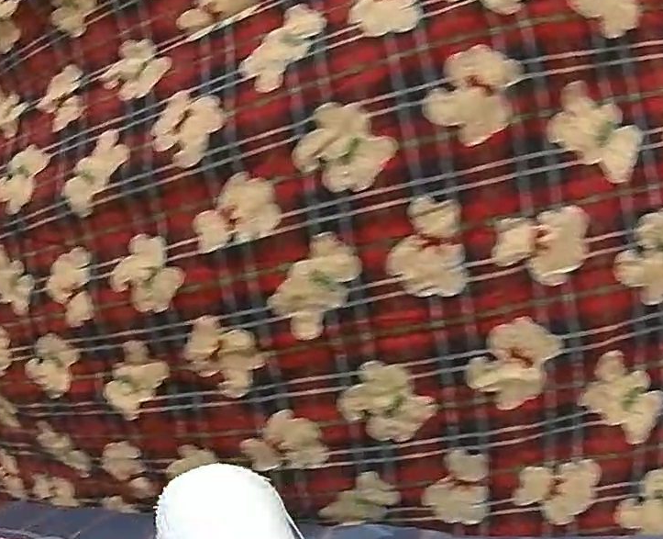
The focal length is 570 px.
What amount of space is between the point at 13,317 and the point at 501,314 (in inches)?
19.44

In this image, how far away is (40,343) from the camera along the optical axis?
54.2cm

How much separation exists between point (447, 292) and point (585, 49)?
0.752 feet

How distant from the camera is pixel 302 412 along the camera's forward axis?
473 mm

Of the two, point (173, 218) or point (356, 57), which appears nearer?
point (356, 57)

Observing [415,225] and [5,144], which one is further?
[5,144]

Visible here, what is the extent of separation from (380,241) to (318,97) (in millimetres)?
125

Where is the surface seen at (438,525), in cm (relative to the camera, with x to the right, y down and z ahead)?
(10.2, 22.2, 46.3)

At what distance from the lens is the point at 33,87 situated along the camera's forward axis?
1.806ft

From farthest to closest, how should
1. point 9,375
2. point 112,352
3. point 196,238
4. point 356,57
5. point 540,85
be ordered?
point 9,375 → point 112,352 → point 196,238 → point 356,57 → point 540,85

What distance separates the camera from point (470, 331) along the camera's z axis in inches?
16.97

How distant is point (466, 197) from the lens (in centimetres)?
42.1

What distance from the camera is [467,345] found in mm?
433

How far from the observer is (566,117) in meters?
0.398

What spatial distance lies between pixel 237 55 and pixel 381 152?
16.0 centimetres

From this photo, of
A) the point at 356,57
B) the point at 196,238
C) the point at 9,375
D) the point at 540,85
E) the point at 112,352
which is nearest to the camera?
the point at 540,85

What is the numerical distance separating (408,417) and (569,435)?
0.138 m

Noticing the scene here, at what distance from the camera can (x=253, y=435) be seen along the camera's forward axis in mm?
487

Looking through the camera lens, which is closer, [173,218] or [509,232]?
[509,232]

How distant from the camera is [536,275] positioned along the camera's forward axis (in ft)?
1.361

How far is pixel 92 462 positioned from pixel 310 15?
0.510 metres

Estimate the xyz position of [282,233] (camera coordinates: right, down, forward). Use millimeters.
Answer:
(-38, -29, 455)

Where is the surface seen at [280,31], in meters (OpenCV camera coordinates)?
(-0.036, -0.210, 0.462)
